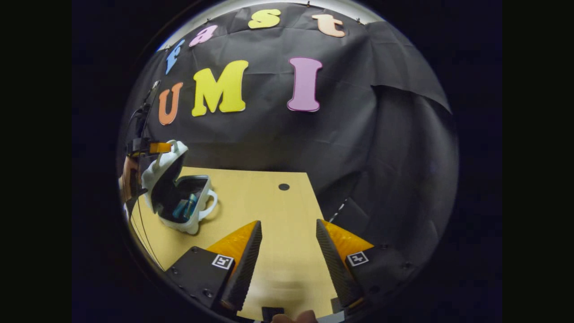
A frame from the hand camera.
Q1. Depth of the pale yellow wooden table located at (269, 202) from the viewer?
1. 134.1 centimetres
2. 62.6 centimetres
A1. 2

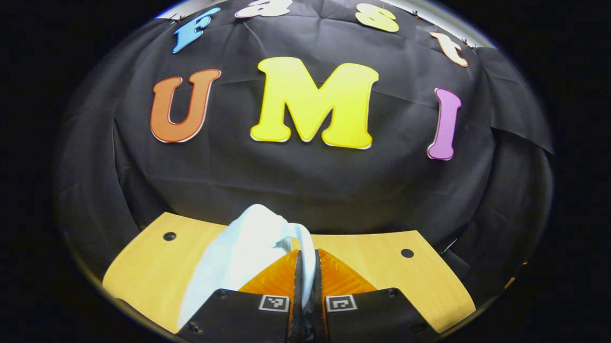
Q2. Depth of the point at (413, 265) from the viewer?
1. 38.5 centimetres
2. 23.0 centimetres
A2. 1

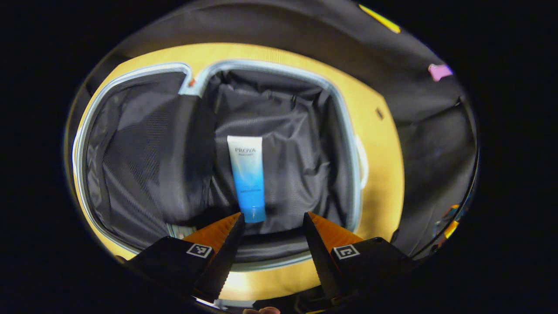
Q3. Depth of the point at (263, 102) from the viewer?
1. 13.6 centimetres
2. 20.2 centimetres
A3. 2

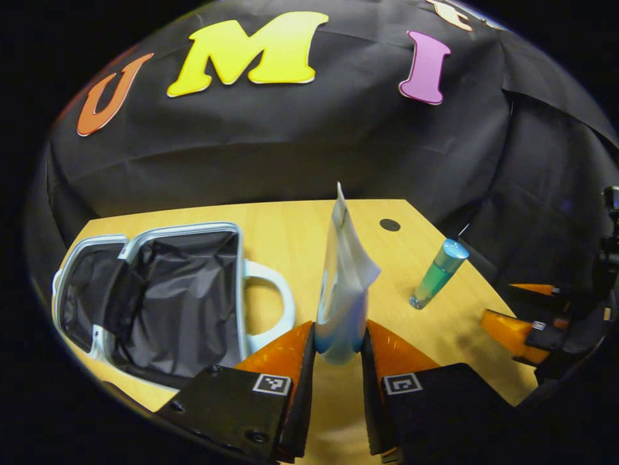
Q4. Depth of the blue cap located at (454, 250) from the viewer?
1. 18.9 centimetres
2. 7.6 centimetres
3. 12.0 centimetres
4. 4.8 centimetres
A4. 1

